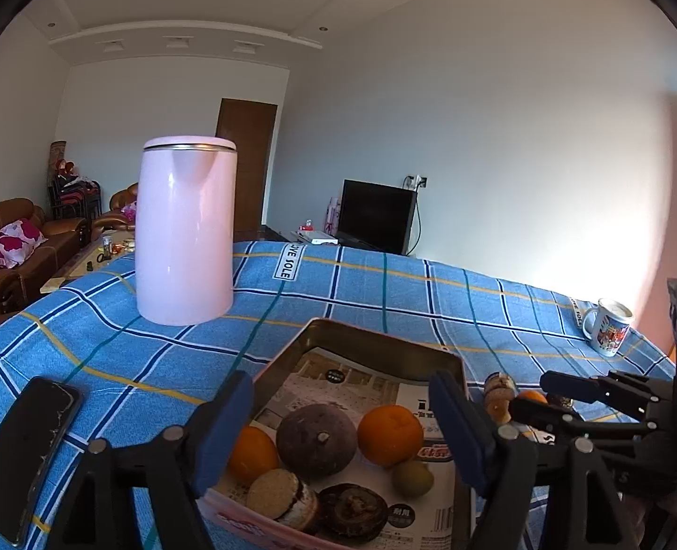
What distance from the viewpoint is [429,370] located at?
25.7 centimetres

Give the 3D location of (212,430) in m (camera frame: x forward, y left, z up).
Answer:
(0.070, 0.038, -0.045)

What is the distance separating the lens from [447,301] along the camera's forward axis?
44.9 centimetres

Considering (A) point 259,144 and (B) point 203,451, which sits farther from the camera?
(A) point 259,144

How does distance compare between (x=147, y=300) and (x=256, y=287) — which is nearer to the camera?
(x=147, y=300)

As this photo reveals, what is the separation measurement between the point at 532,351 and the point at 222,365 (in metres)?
0.43

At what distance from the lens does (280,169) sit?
3965mm

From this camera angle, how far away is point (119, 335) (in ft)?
0.81

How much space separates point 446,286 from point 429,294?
0.04 metres

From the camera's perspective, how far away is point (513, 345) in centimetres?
37.4

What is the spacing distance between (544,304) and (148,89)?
4636 mm

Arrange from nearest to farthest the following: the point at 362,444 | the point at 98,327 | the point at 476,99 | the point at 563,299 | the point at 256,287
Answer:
the point at 362,444, the point at 98,327, the point at 256,287, the point at 563,299, the point at 476,99

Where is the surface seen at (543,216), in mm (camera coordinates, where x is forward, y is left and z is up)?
(1106, -980, 306)

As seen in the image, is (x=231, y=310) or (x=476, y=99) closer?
(x=231, y=310)

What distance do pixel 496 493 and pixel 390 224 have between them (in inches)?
71.81

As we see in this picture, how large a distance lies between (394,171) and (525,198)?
103.2 cm

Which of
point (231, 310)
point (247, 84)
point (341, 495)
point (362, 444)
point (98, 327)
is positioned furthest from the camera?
point (247, 84)

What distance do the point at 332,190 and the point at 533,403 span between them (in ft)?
9.10

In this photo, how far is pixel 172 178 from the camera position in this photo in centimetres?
25.2

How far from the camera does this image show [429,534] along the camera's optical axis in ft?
0.37

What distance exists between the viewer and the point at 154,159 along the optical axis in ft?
0.80

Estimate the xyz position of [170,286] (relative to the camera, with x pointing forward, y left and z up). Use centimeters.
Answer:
(28.8, 19.0, -1.0)

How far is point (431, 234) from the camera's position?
1.74 m
